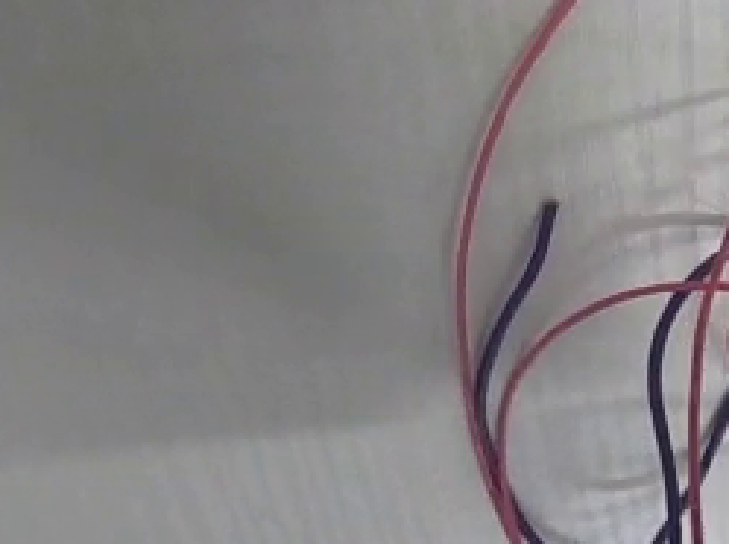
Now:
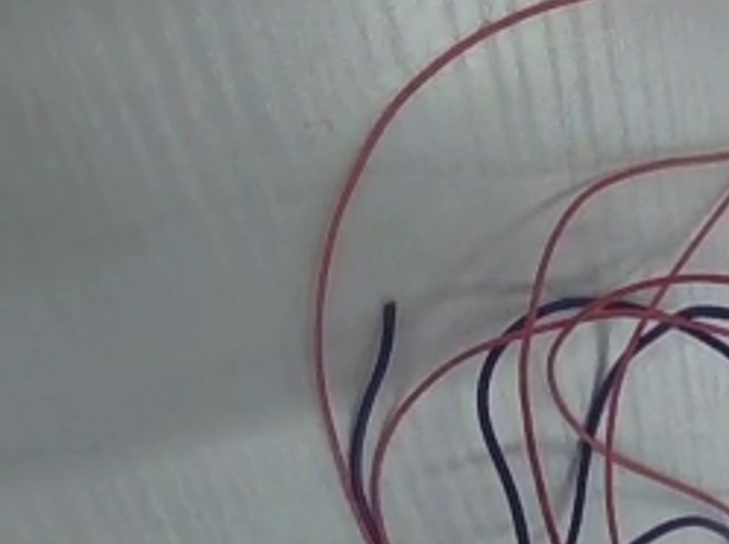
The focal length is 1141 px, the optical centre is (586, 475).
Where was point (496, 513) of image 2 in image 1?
[631, 458]
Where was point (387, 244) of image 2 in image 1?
[559, 133]
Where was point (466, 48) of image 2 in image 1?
out of view
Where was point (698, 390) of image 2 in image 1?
out of view
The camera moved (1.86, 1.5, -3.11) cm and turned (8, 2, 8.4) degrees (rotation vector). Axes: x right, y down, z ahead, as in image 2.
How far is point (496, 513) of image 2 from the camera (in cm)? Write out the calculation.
Match in image 1: (631, 458)
Lens distortion: small
Corrected for the turn = (631, 458) rotated by (-8, -2, -8.4) degrees = (600, 614)
Disparity in x = 600 - 496 = 104 px
Pixels from centre = 600 - 586 = 14 px
Depth = (focal length * move right - pixels from centre * move ahead) / disparity = (1141 * 1.86 - 14 * (-3.11)) / 104 = (2122.26 - (-43.54)) / 104 = 2165.8 / 104 = 20.8 cm
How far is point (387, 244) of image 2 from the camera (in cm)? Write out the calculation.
Match in image 1: (559, 133)
Lens distortion: small
Corrected for the turn = (559, 133) rotated by (-8, -2, -8.4) degrees = (484, 310)
Disparity in x = 484 - 387 = 97 px
Pixels from centre = 484 - 586 = -102 px
Depth = (focal length * move right - pixels from centre * move ahead) / disparity = (1141 * 1.86 - (-102) * (-3.11)) / 97 = (2122.26 - 317.22) / 97 = 1805.04 / 97 = 18.6 cm
